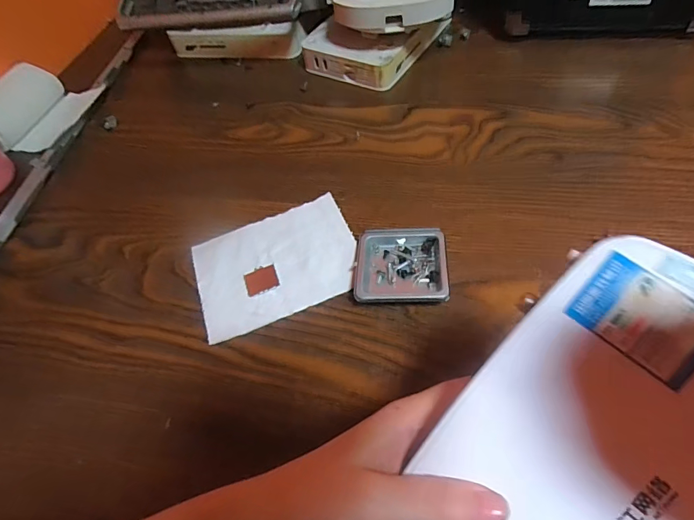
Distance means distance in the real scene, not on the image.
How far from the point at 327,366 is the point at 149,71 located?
1.515 feet

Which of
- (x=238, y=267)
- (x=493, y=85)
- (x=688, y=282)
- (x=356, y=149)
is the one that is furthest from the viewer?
(x=493, y=85)

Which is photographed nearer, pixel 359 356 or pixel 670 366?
pixel 670 366

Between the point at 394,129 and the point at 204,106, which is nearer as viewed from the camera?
the point at 394,129

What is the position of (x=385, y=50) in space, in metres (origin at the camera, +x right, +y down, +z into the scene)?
(0.041, -0.225, 0.444)

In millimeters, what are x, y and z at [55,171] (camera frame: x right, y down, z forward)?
(-301, -92, 444)

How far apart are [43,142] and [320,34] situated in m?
0.34

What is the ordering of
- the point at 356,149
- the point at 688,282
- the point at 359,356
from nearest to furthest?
the point at 688,282, the point at 359,356, the point at 356,149

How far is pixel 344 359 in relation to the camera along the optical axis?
29.8cm

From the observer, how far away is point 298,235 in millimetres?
363

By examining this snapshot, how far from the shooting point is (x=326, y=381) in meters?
0.29

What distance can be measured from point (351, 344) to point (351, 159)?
19.0 cm

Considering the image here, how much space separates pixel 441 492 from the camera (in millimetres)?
155

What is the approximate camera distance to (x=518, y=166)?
37.4cm

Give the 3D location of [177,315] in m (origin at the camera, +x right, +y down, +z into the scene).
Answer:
(-0.135, 0.044, 0.338)

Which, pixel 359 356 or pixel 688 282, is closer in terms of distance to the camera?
pixel 688 282

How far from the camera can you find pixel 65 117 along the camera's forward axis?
0.51 m

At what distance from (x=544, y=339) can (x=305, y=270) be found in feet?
0.71

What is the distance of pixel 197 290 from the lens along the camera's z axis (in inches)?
13.59

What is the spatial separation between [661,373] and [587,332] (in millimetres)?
27

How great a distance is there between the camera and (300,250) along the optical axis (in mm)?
354

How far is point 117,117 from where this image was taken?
484 millimetres

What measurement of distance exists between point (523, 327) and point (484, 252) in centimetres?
18.3
